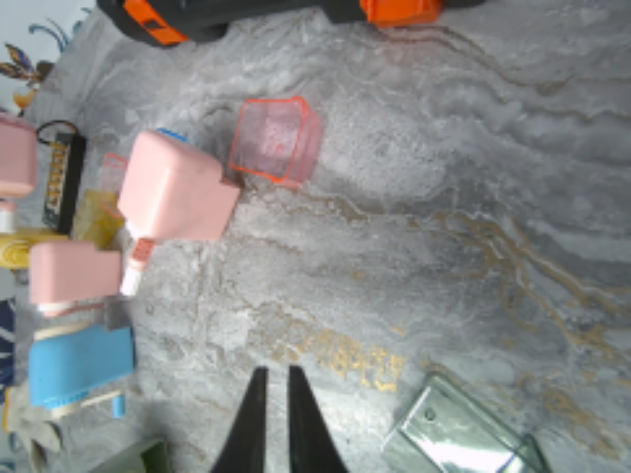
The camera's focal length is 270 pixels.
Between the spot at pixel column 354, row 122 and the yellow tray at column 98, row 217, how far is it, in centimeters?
31.0 centimeters
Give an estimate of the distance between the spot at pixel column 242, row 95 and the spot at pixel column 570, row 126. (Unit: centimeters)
22.7 centimeters
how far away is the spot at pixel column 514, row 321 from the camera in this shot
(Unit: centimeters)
15.5 centimeters
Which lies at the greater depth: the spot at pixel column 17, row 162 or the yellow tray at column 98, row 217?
the yellow tray at column 98, row 217
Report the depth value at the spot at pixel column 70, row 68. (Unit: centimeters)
41.3 centimeters
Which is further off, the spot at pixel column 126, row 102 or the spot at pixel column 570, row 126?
the spot at pixel column 126, row 102
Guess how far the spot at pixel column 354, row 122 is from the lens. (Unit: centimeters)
19.5 centimeters
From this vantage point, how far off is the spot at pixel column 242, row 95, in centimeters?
24.0 centimeters
